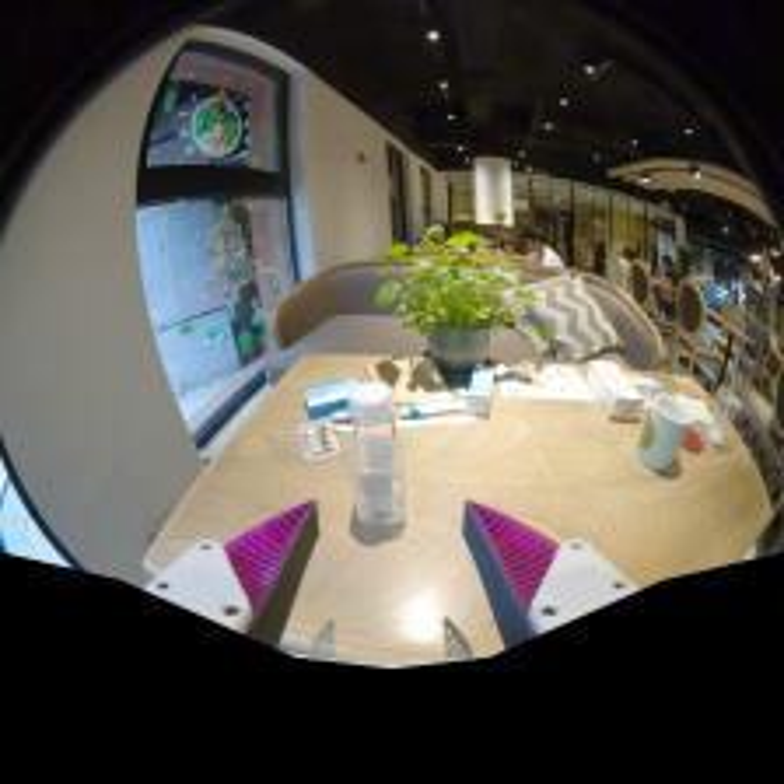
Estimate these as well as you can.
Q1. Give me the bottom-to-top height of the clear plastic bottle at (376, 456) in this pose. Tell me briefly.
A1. It stands 16.2 cm high.

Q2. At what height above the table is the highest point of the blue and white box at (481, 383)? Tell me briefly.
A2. Its top is 4.1 cm up.

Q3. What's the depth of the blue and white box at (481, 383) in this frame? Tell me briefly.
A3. About 51.7 cm from the camera.

